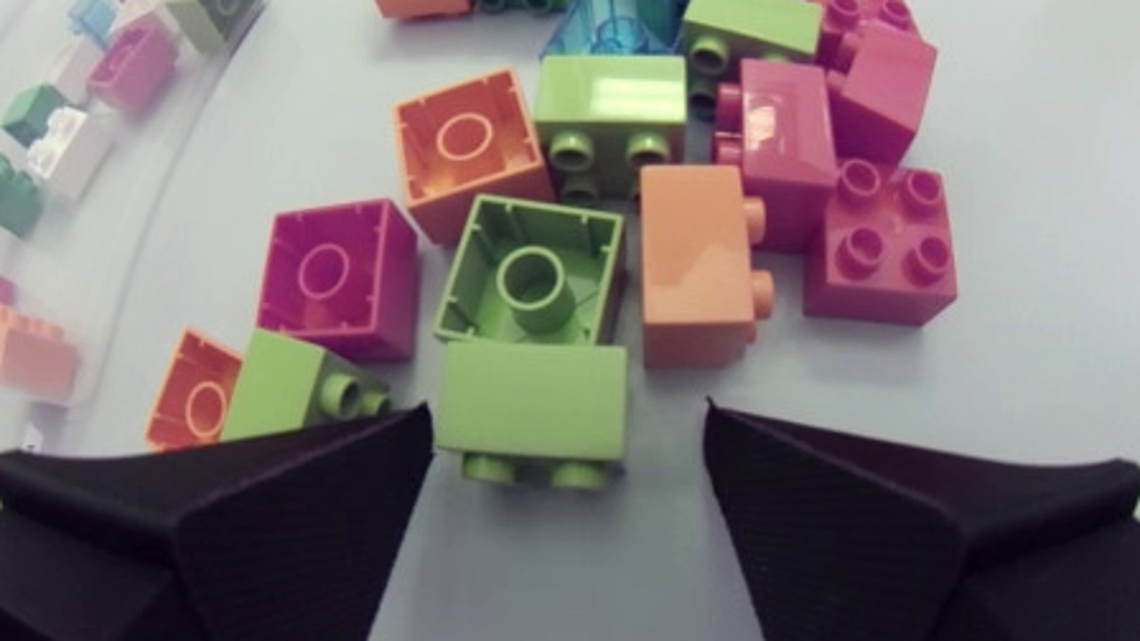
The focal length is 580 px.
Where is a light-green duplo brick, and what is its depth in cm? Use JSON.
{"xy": [535, 395], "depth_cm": 9.3}
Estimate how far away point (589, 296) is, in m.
0.12
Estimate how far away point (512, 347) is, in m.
0.10
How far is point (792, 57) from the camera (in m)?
0.12
